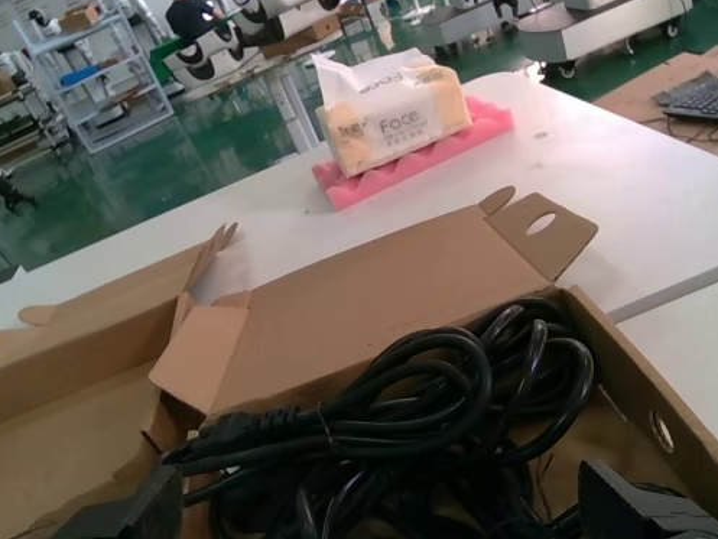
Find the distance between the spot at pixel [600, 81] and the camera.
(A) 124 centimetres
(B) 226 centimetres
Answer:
(B) 226 centimetres
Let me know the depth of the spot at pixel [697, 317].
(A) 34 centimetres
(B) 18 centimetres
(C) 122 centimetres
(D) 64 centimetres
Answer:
(A) 34 centimetres
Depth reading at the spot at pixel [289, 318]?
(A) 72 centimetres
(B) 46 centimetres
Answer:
(B) 46 centimetres
